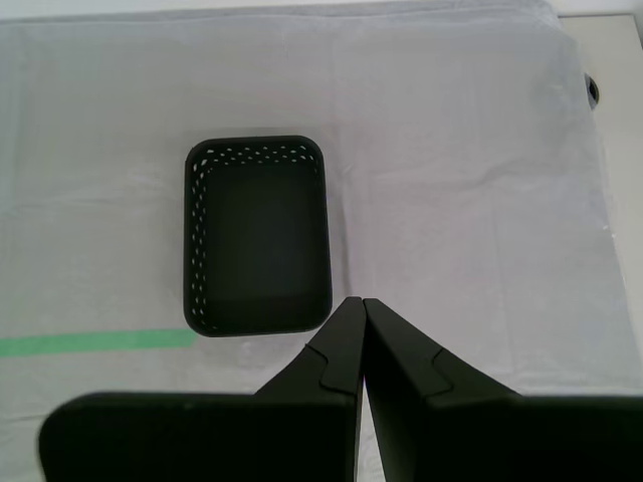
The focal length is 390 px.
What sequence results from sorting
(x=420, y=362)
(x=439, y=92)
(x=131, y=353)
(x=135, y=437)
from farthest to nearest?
(x=439, y=92) → (x=131, y=353) → (x=420, y=362) → (x=135, y=437)

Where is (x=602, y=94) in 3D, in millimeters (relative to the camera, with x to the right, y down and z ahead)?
(336, -182, 475)

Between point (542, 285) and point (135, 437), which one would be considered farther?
point (542, 285)

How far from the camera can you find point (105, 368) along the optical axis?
392 mm

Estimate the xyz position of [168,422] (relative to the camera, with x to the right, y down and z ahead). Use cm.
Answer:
(-1.5, 1.6, 3.5)

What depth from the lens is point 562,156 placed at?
17.84 inches

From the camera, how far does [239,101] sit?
1.481ft

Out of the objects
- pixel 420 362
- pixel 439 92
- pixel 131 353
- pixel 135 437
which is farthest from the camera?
pixel 439 92

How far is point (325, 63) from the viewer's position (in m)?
0.464

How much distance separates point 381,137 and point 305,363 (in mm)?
413

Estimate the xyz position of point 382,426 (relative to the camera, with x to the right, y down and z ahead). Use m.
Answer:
(0.011, 0.039, 0.082)

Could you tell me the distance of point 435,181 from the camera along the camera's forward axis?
1.451 ft

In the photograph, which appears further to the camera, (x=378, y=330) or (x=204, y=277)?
(x=204, y=277)

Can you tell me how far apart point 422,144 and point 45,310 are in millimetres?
443

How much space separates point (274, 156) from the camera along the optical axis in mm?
419

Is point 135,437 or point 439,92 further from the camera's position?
point 439,92

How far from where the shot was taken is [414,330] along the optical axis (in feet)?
0.272

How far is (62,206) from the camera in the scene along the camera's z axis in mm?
422

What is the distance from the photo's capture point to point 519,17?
0.482 meters

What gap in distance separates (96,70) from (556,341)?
1.964 feet

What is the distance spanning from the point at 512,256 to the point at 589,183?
131 millimetres

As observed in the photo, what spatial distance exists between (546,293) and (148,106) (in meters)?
0.492

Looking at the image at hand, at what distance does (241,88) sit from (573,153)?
39.5 centimetres
